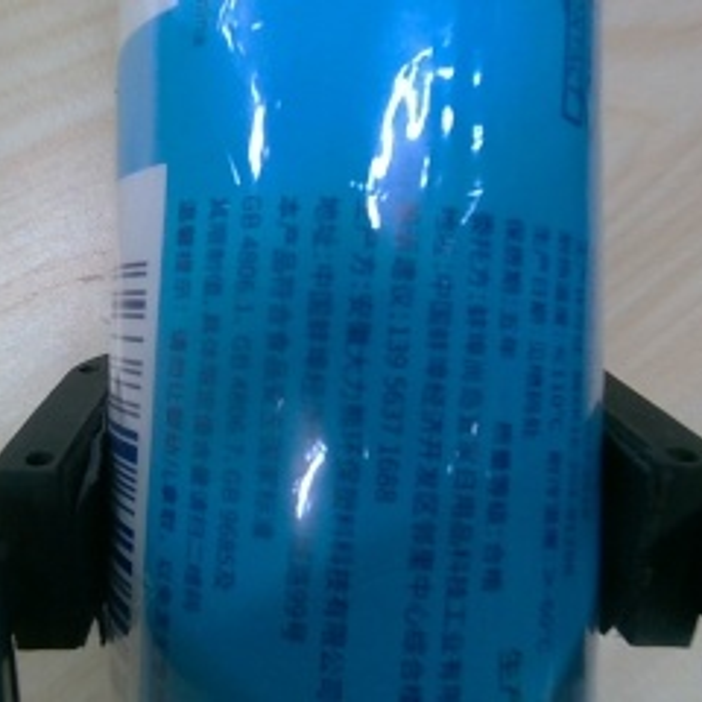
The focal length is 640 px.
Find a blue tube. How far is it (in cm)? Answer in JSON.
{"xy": [358, 364], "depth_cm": 6.0}
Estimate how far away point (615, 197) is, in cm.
14.5
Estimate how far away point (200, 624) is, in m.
0.064
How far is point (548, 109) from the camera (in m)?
0.063
